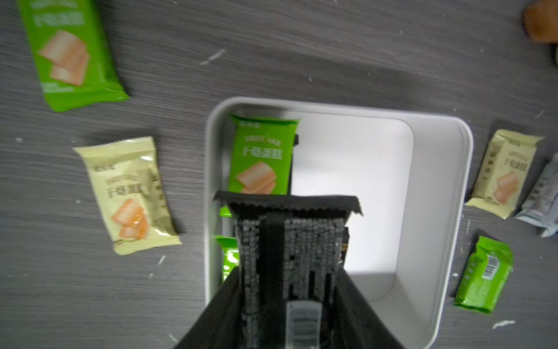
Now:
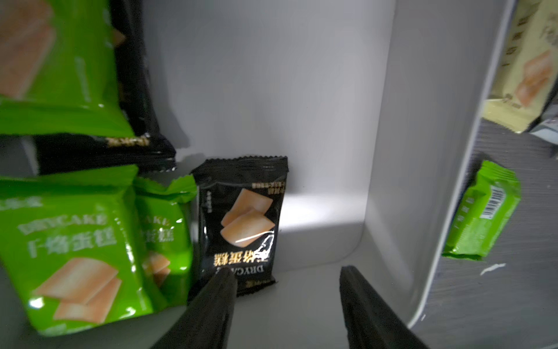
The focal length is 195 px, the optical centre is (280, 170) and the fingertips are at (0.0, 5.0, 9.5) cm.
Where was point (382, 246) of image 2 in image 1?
[408, 290]
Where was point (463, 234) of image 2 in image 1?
[470, 290]
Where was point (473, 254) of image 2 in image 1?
[480, 307]
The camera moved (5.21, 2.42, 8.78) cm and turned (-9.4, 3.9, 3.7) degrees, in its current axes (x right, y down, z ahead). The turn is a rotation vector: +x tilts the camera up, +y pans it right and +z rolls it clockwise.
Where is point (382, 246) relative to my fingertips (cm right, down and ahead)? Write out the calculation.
Same point in image 1: (408, 290)
Lens distortion: small
Corrected for the turn = (408, 290) rotated by (9.4, -3.9, -3.7) degrees = (387, 239)
Disparity in y = 239 - 246 = -7 px, too small to triangulate
Estimated depth ~ 12.6 cm
Right of the camera ~ 6.6 cm
Down from the camera ~ 4.6 cm
Offset = (right, down, depth) - fingertips = (6.6, 4.6, 12.6) - (0.0, 5.0, 9.5) = (6.6, -0.4, 3.1) cm
Between the fingers? no
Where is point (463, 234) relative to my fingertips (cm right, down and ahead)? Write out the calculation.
Same point in image 1: (470, 290)
Lens distortion: small
Corrected for the turn = (470, 290) rotated by (9.4, -3.9, -3.7) degrees = (439, 234)
Disparity in x = 439 - 463 = -24 px
Pixels from centre = 439 - 280 = 159 px
Depth = (focal length * move right - pixels from centre * move ahead) / disparity = (195 * 5.21 - 159 * 8.78) / (-24) = (1015.95 - 1396.02) / (-24) = -380.07 / (-24) = 15.8 cm
Right of the camera ~ 14.9 cm
Down from the camera ~ 4.9 cm
Offset = (right, down, depth) - fingertips = (14.9, 4.9, 15.8) - (0.0, 5.0, 9.5) = (14.9, -0.1, 6.3) cm
Between the fingers? no
